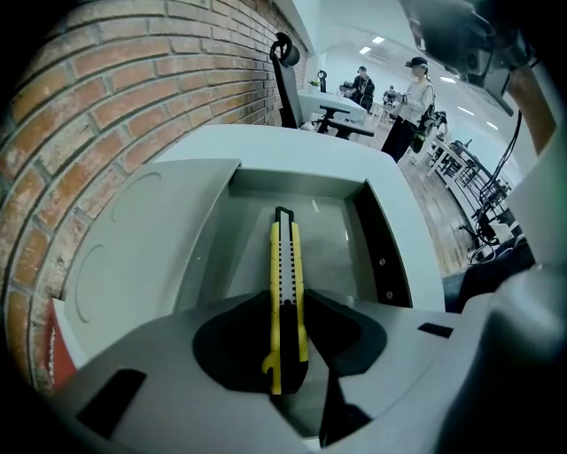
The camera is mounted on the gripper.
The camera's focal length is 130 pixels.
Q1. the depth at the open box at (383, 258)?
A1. 11.1 cm

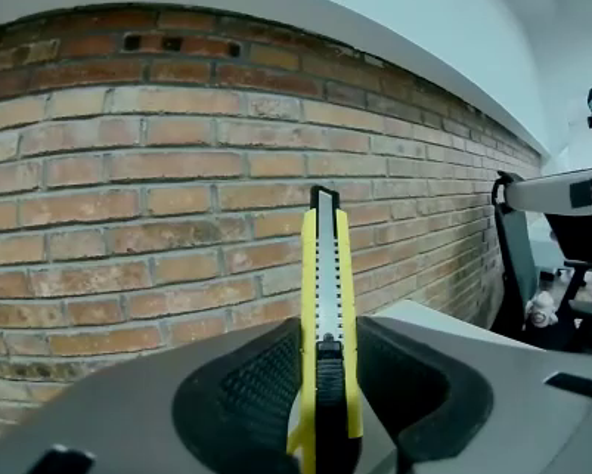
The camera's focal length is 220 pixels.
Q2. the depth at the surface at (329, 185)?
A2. 45.9 cm

